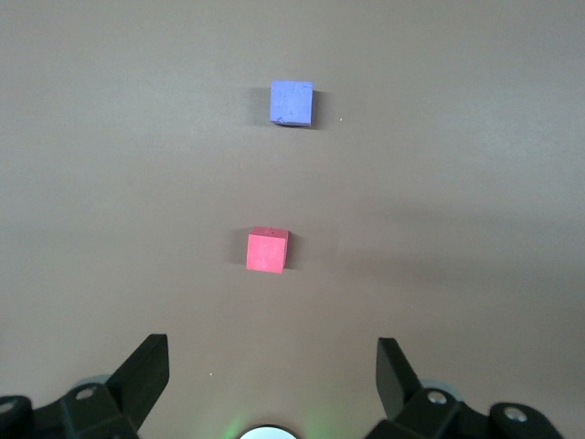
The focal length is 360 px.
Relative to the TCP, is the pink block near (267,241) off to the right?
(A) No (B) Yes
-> A
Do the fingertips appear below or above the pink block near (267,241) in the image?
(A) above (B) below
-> B
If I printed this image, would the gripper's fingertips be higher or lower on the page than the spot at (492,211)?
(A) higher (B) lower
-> B
